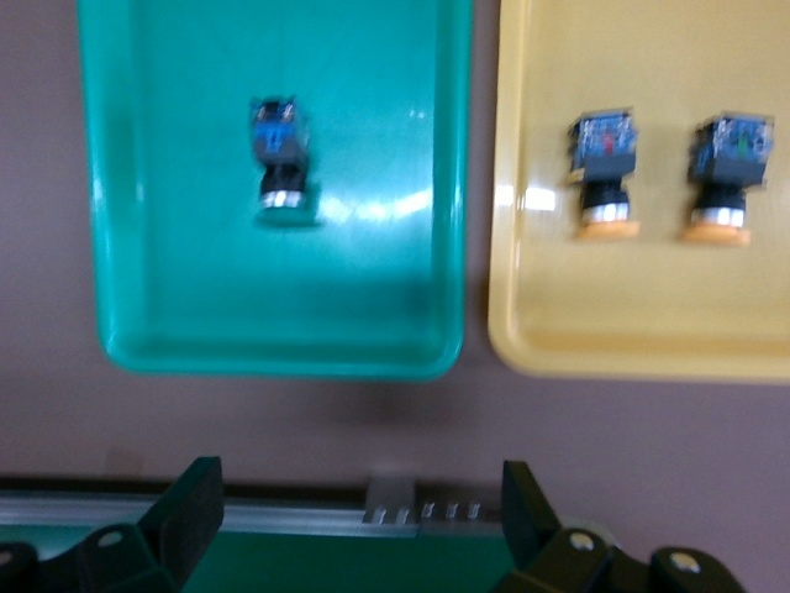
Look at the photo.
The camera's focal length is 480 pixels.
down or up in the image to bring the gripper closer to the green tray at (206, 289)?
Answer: Up.
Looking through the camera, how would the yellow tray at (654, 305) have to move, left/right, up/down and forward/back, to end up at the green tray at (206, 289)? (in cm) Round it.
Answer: 32 cm left, 1 cm up, 1 cm forward.
